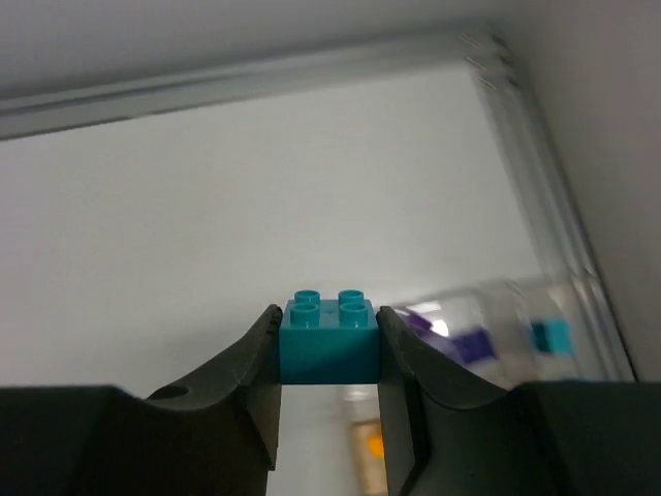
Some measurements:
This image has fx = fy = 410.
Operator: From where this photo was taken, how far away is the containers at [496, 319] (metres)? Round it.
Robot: 0.39m.
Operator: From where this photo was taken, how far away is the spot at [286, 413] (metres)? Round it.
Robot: 0.36m.
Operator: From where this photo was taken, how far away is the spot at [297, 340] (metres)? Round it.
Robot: 0.12m.
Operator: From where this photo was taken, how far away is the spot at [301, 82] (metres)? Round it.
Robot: 0.44m.
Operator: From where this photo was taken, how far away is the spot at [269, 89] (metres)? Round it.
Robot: 0.43m.
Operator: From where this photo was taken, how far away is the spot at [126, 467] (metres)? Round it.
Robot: 0.04m.
